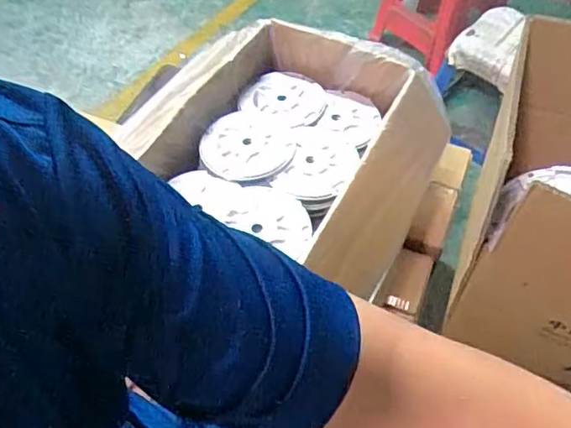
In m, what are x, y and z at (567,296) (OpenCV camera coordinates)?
(0.283, 0.083, 0.571)

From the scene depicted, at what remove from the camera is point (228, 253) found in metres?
0.286

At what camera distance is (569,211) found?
1.588 feet

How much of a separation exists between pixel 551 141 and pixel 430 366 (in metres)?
0.559

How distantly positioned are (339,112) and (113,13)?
154.3cm

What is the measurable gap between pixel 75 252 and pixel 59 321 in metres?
0.028

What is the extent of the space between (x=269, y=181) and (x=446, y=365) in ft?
1.700

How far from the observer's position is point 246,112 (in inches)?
34.48

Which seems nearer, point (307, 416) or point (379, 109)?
point (307, 416)

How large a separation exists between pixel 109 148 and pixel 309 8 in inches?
85.60

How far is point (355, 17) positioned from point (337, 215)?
1714 millimetres

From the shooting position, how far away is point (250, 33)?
0.892 metres

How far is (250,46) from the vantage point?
895mm

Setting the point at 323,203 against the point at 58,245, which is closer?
the point at 58,245

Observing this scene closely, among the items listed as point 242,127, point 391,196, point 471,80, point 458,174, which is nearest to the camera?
point 391,196

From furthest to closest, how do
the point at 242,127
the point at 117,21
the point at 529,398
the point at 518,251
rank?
the point at 117,21 > the point at 242,127 > the point at 518,251 > the point at 529,398

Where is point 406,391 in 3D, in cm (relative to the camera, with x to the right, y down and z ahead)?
(6.4, 9.3, 29.8)

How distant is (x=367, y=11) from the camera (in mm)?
2210

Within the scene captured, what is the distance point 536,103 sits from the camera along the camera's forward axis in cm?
71.6

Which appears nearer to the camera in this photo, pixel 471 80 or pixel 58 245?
pixel 58 245

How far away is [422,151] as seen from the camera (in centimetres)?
74.0

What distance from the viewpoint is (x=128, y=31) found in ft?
6.858

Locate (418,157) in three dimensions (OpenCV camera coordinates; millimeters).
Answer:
(174, -74, 739)
